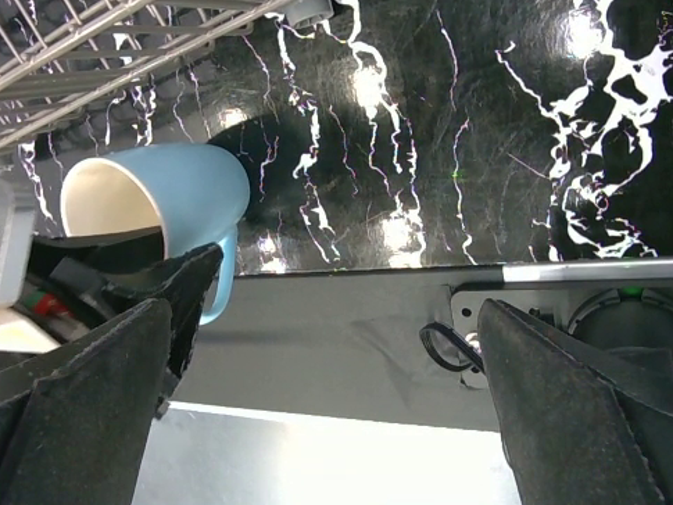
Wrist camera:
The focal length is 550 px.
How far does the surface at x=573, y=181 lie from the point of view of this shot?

11.6 inches

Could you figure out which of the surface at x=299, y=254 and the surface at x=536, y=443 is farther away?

The surface at x=299, y=254

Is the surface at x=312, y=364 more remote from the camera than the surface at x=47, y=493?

Yep

